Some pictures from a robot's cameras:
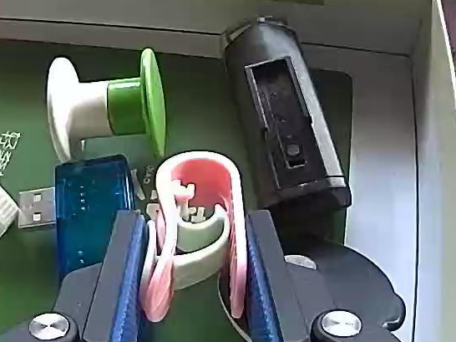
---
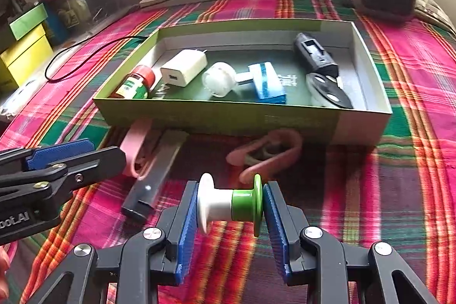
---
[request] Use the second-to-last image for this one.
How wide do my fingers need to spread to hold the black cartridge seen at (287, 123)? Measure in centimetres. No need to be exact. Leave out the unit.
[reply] 2
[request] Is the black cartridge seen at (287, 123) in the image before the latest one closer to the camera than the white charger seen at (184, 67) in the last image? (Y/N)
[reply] Y.
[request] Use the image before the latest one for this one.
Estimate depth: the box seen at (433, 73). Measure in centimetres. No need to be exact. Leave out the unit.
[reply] 15
